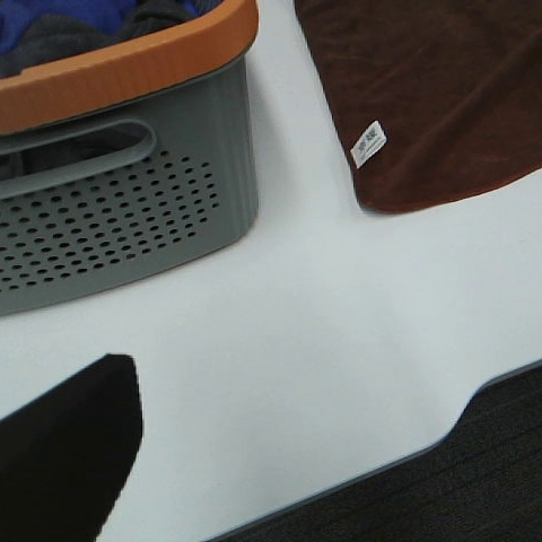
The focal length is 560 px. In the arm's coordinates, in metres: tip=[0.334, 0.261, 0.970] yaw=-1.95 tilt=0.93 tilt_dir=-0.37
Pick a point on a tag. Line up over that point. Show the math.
Tag: at (368, 142)
Going straight down, the gripper lands at: (350, 524)
Offset right in the image: about 0.014 m
Offset up in the image: about 0.282 m
Image right, in the arm's axes = (cos(yaw), sin(yaw)) = (cos(-1.95), sin(-1.95)) = (-0.370, -0.929)
Image up, in the arm's axes = (-sin(yaw), cos(yaw)) = (0.929, -0.370)
Move = offset right * image right + offset up * image up = 0.014 * (-0.370, -0.929) + 0.282 * (0.929, -0.370) = (0.257, -0.117) m
New position = tip + move = (0.334, 0.261) + (0.257, -0.117) = (0.591, 0.144) m
Distance to move = sqrt(0.257^2 + (-0.117)^2) = 0.282 m
Lined up before moving (within 0.02 m)? 0.282 >= 0.02, so no
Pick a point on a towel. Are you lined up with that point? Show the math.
Towel: at (481, 90)
Going straight down, the gripper lands at: (350, 524)
Offset right in the image: about 0.118 m
Offset up in the image: about 0.359 m
Image right, in the arm's axes = (cos(yaw), sin(yaw)) = (cos(-1.95), sin(-1.95)) = (-0.370, -0.929)
Image up, in the arm's axes = (-sin(yaw), cos(yaw)) = (0.929, -0.370)
Move = offset right * image right + offset up * image up = 0.118 * (-0.370, -0.929) + 0.359 * (0.929, -0.370) = (0.290, -0.242) m
New position = tip + move = (0.334, 0.261) + (0.290, -0.242) = (0.624, 0.019) m
Distance to move = sqrt(0.290^2 + (-0.242)^2) = 0.378 m
Lined up (within 0.02 m)? 0.378 >= 0.02, so no
